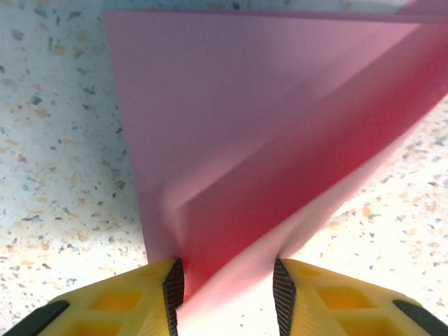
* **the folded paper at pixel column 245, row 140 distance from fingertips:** 4.7 centimeters
